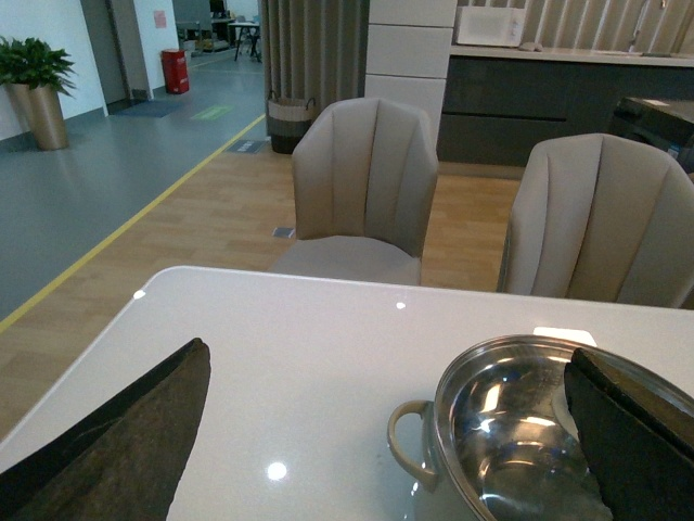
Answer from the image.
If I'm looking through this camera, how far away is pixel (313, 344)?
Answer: 0.631 m
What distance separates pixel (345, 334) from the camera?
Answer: 0.651 m
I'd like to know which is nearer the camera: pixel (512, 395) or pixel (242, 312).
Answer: pixel (512, 395)
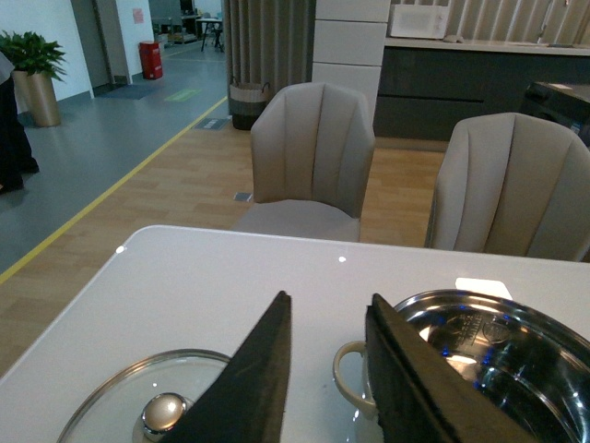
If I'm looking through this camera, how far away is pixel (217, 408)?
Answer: 0.060 m
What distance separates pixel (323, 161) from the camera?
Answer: 1.352 m
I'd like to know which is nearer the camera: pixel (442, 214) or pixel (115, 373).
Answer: pixel (115, 373)
